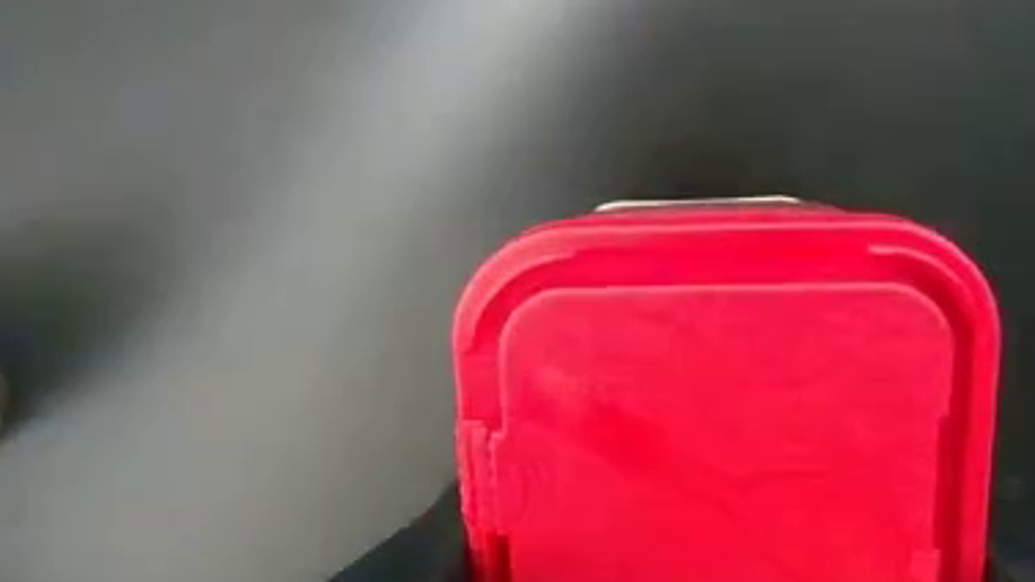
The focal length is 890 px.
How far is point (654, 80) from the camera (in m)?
0.207
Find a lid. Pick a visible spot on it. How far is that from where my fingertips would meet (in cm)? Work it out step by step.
Where the fingertips would meet: pixel (696, 527), depth ≈ 11.0 cm
Lid: pixel (726, 358), depth ≈ 7.4 cm
Forward = object depth − fingertip depth = 7.4 − 11.0 = -3.6 cm
Right of the fingertips ≈ -0.1 cm
Down from the fingertips ≈ -2.0 cm
Total distance = √(forward² + right² + down²) = √((-3.6)² + (-0.1)² + (-2.0)²) = 4.1 cm
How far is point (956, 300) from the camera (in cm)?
7.3
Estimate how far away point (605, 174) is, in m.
0.214
